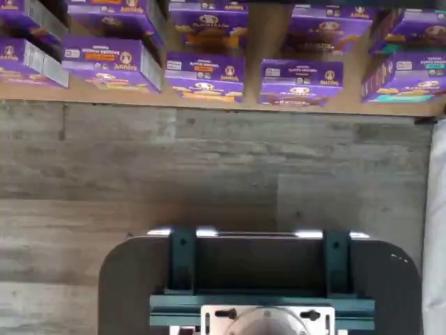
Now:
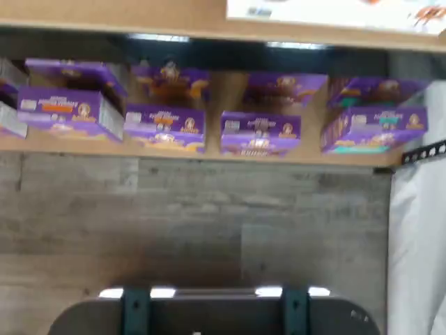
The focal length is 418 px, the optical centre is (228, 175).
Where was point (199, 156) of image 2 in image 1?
[236, 107]
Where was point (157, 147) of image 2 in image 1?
[196, 97]
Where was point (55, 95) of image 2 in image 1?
[97, 44]
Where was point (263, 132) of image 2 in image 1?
[303, 80]
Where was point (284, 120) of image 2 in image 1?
[326, 67]
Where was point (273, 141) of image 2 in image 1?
[314, 89]
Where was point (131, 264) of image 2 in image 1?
[171, 210]
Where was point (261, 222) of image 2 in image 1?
[297, 173]
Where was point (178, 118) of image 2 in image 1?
[217, 66]
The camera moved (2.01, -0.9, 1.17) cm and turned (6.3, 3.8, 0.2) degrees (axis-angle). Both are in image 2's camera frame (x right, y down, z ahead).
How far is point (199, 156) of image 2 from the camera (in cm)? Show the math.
In image 1: (236, 107)
Lens distortion: small
Corrected for the turn = (236, 107) rotated by (-6.3, -3.8, -0.2) degrees = (208, 154)
Parallax in x = 208 - 199 = 9 px, too small to triangulate
Estimated depth ≈ 92.9 cm
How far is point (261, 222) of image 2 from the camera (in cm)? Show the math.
In image 1: (297, 173)
Lens distortion: small
Corrected for the turn = (297, 173) rotated by (-6.3, -3.8, -0.2) degrees = (269, 219)
Parallax in x = 269 - 261 = 8 px, too small to triangulate
Estimated depth ≈ 99.4 cm
